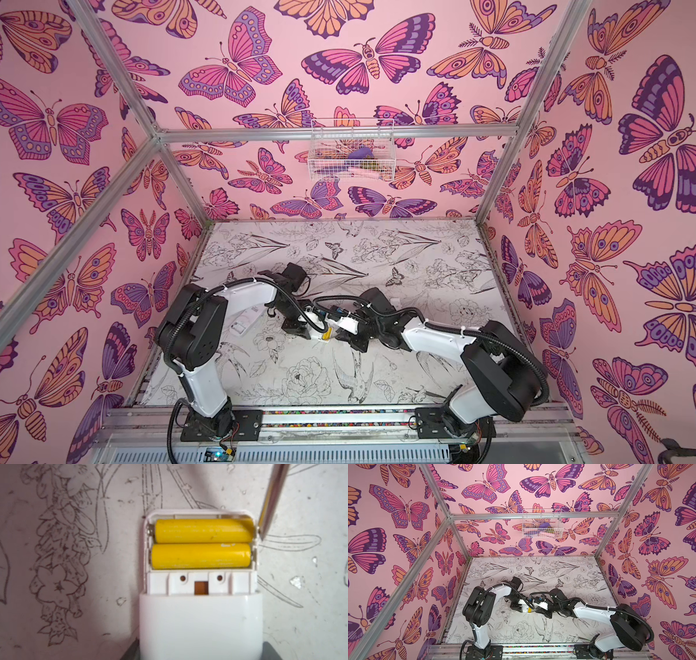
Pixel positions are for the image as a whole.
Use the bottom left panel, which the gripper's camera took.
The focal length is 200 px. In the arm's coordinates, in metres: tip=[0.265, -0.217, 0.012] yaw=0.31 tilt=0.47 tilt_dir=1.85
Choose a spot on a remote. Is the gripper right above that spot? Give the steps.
Remote: pixel (200, 636)
Going straight down, the gripper lands at: (199, 655)
Error right in the picture ≈ 0.000 m
Error up in the picture ≈ 0.015 m
Picture right, in the arm's axes = (cos(yaw), sin(yaw)) = (cos(0.31), sin(0.31)) = (0.952, 0.305)
Picture up, in the arm's axes = (-sin(yaw), cos(yaw)) = (-0.305, 0.952)
Move = error right × picture right + error up × picture up = 0.000 × (0.952, 0.305) + 0.015 × (-0.305, 0.952) = (-0.005, 0.014) m
Goal = tip + move = (0.265, -0.217) + (-0.005, 0.014) = (0.260, -0.203) m
Length of the move = √((-0.005)² + 0.014²) = 0.015 m
Lined up (within 0.02 m)? 0.015 < 0.02, so yes
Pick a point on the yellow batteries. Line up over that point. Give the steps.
Yellow batteries: pixel (203, 543)
Going straight down, the gripper lands at: (199, 655)
Error right in the picture ≈ 0.001 m
Error up in the picture ≈ 0.050 m
Picture right, in the arm's axes = (cos(yaw), sin(yaw)) = (cos(0.31), sin(0.31)) = (0.952, 0.305)
Picture up, in the arm's axes = (-sin(yaw), cos(yaw)) = (-0.305, 0.952)
Move = error right × picture right + error up × picture up = 0.001 × (0.952, 0.305) + 0.050 × (-0.305, 0.952) = (-0.014, 0.048) m
Goal = tip + move = (0.265, -0.217) + (-0.014, 0.048) = (0.251, -0.169) m
Length of the move = √((-0.014)² + 0.048²) = 0.050 m
Lined up before moving (within 0.02 m)? 0.050 ≥ 0.02, so no
